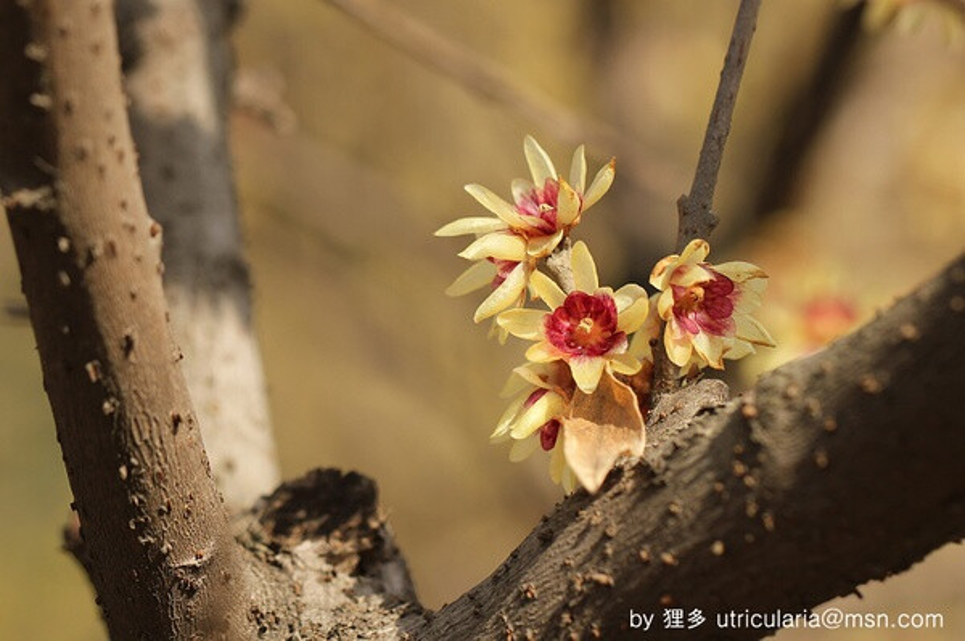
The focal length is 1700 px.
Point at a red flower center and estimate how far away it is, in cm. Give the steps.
Position in the image: (584, 325)
Endpoints: (544, 326), (626, 334)
Size in the image = √((626 − 544)² + (334 − 326)²) = 82 px
Physical size ≈ 1.3 cm
Distance = focal length × physical size / size in the image = 1700 × 1.3 / 82 = 27.0 cm
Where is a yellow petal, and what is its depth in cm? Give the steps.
Position in the image: (472, 227)
Endpoints: (436, 230), (505, 224)
Size in the image = √((505 − 436)² + (230 − 224)²) = 69 px
Physical size ≈ 1.1 cm
Distance = focal length × physical size / size in the image = 1700 × 1.1 / 69 = 27.1 cm
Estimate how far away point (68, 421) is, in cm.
25.3
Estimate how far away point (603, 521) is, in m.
0.257
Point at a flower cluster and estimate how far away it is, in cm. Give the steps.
Position in the image: (591, 320)
Endpoints: (478, 185), (642, 452)
Size in the image = √((642 − 478)² + (452 − 185)²) = 313 px
Physical size ≈ 4.9 cm
Distance = focal length × physical size / size in the image = 1700 × 4.9 / 313 = 26.6 cm
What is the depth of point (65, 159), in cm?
23.4
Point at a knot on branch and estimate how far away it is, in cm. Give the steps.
Position in the image: (327, 518)
Endpoints: (259, 503), (385, 532)
Size in the image = √((385 − 259)² + (532 − 503)²) = 129 px
Physical size ≈ 2.4 cm
Distance = focal length × physical size / size in the image = 1700 × 2.4 / 129 = 31.6 cm
